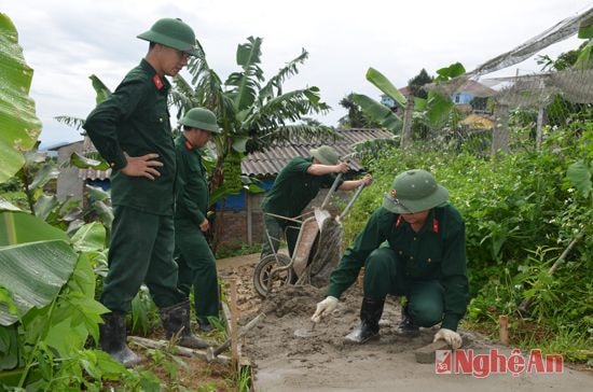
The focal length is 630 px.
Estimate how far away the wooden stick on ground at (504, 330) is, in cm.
440.2
